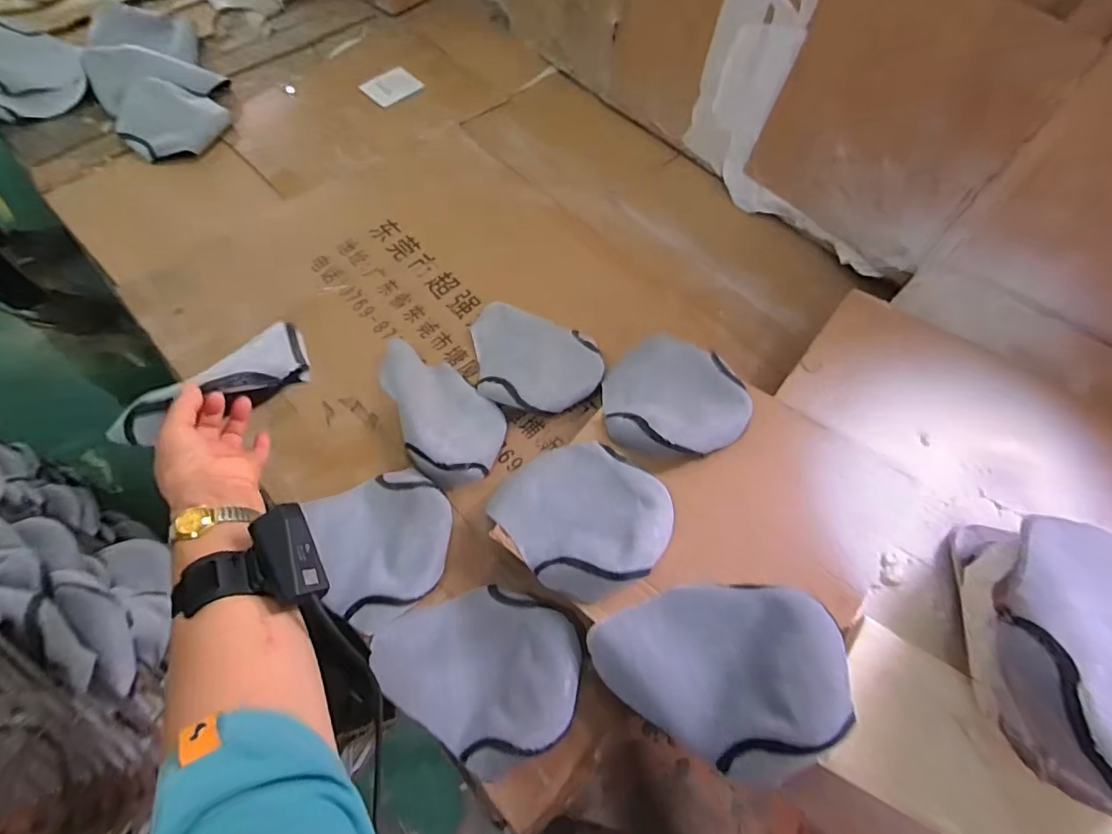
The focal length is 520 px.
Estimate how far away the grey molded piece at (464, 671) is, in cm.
68.5
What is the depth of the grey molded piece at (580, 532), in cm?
70.7
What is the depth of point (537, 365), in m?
0.889
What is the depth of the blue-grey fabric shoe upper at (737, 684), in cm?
58.0
